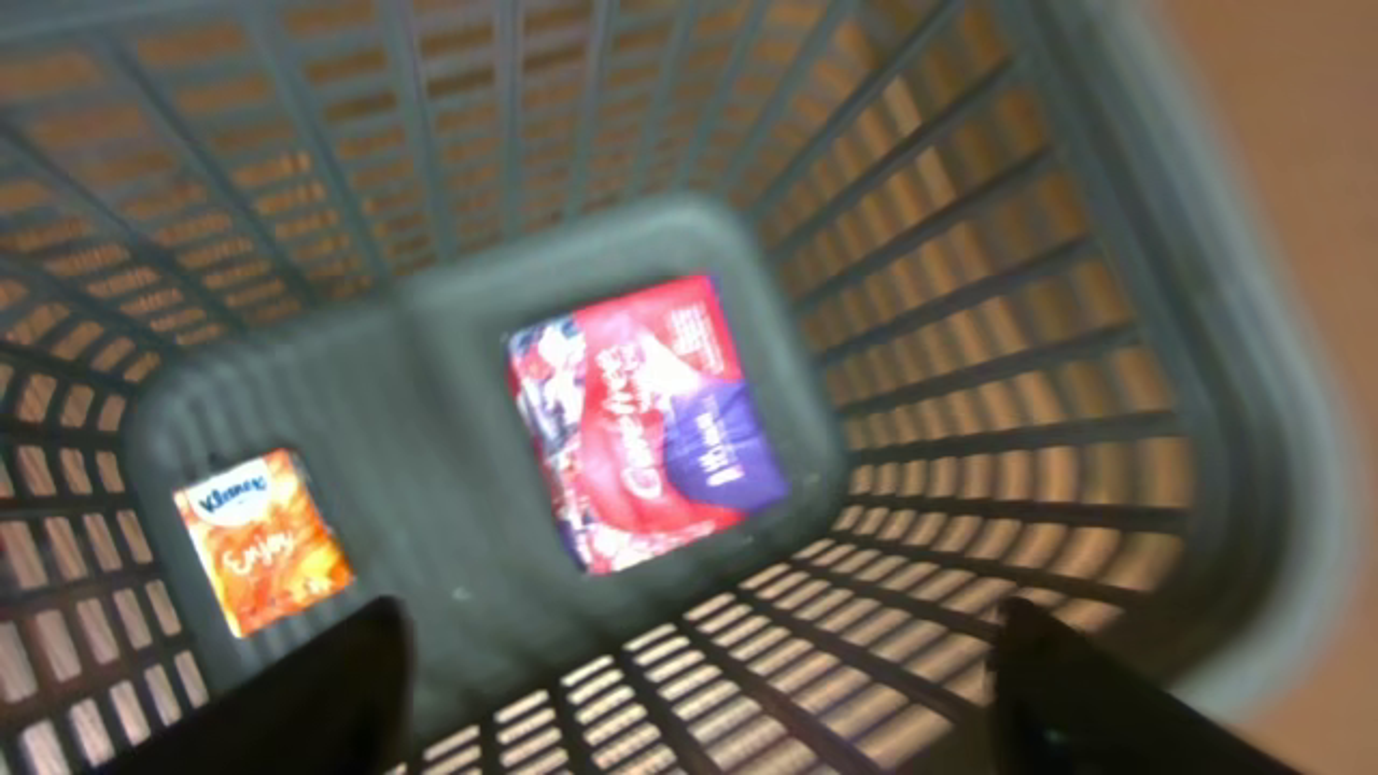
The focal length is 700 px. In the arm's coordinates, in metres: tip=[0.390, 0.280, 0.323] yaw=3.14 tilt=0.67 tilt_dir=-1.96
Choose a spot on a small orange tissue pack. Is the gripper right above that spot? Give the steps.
Small orange tissue pack: at (259, 537)
Going straight down, the gripper lands at: (530, 531)
Error right in the picture ≈ -0.129 m
Error up in the picture ≈ -0.001 m
Picture right, in the arm's axes = (cos(yaw), sin(yaw)) = (cos(3.14), sin(3.14)) = (-1.000, 0.002)
Picture up, in the arm's axes = (-sin(yaw), cos(yaw)) = (-0.002, -1.000)
Move = error right · picture right + error up · picture up = -0.129 · (-1.000, 0.002) + (-0.001) · (-0.002, -1.000) = (0.129, 0.001) m
Target = tip + move = (0.390, 0.280) + (0.129, 0.001) = (0.519, 0.281) m
Length of the move = √(0.129² + 0.001²) = 0.129 m
Lined up (within 0.02 m)? 0.129 ≥ 0.02, so no
